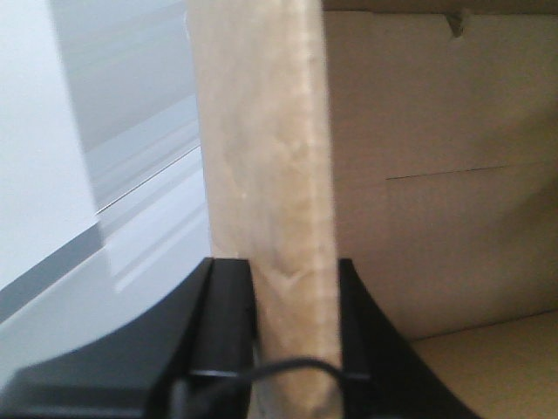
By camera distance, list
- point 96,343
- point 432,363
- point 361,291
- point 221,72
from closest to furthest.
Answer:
point 96,343, point 361,291, point 221,72, point 432,363

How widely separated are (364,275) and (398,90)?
14.7 centimetres

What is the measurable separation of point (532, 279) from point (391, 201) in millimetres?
150

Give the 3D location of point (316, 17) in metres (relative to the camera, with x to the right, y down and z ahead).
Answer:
(0.009, -0.031, 0.078)

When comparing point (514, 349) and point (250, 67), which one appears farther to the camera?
point (514, 349)

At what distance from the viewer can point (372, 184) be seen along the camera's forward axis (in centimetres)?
34.0

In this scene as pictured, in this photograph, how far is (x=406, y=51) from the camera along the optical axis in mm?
335

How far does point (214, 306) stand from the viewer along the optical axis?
0.301 ft

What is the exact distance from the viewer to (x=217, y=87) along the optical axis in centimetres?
15.0

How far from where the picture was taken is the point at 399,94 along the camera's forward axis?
338mm

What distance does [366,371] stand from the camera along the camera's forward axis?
7.3 cm

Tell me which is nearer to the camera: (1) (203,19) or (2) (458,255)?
(1) (203,19)

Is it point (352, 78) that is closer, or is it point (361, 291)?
point (361, 291)

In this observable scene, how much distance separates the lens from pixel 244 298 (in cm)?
9.6

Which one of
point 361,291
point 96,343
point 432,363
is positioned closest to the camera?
point 96,343

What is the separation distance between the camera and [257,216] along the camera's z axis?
10.4 centimetres

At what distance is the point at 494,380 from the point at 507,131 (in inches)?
7.78

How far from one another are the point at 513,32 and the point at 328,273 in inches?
14.43

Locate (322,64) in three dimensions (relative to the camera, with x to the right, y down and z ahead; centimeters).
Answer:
(1.0, -2.3, 7.9)

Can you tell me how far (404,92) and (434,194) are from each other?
85mm

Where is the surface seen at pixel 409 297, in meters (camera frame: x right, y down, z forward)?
(0.113, 0.086, 0.352)

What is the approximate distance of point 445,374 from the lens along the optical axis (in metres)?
0.308

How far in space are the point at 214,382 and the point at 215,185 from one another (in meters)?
0.108
